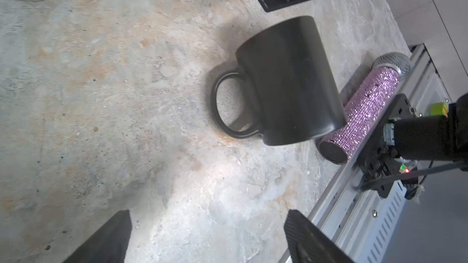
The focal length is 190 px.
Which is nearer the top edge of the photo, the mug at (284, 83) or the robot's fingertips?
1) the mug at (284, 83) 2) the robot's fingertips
1
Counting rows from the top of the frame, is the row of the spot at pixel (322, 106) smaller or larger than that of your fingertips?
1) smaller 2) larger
1
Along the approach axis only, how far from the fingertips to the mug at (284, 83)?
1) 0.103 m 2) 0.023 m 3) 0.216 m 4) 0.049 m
1
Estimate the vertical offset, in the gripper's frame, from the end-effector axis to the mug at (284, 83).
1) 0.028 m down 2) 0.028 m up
2
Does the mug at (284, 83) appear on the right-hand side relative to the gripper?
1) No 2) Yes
2
